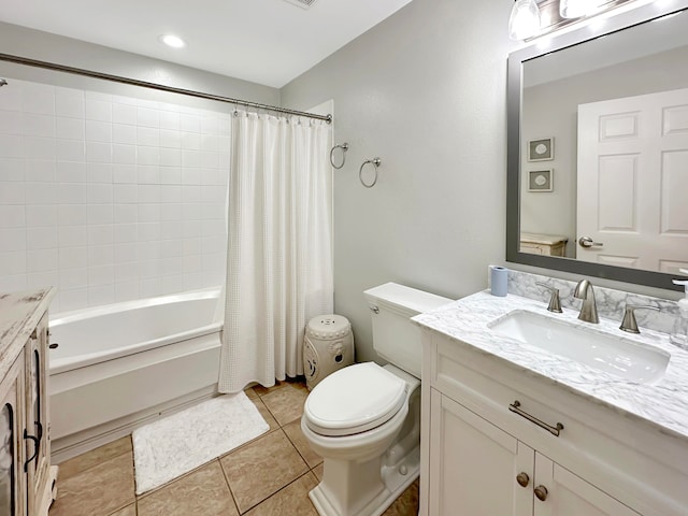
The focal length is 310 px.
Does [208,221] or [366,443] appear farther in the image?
[208,221]

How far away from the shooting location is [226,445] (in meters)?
1.69

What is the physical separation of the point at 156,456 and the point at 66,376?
1.98 feet

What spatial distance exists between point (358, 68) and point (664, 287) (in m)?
1.92

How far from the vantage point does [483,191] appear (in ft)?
4.69

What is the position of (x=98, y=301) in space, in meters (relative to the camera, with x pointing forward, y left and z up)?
(2.26, 1.78, -0.32)

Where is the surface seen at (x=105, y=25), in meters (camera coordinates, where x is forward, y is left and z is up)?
(1.89, 1.44, 1.41)

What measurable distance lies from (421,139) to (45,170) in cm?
238

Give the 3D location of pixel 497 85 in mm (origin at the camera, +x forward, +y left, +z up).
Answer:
(1342, -659, 742)

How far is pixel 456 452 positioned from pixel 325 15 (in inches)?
87.2

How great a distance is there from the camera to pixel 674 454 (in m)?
0.59

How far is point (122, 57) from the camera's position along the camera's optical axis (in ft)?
7.25

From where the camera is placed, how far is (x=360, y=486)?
1.33 meters

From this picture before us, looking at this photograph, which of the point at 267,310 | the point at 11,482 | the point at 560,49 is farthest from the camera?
the point at 267,310

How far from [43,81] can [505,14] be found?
8.77 ft

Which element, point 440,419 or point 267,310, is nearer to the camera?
point 440,419

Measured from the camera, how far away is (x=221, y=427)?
1.82m

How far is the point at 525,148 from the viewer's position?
127 centimetres

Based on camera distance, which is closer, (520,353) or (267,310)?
(520,353)

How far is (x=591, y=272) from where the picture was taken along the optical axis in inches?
44.3

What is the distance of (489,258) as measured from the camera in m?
1.43

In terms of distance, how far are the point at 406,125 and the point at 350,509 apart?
1869mm

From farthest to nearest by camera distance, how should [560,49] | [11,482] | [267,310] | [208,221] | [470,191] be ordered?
[208,221], [267,310], [470,191], [560,49], [11,482]
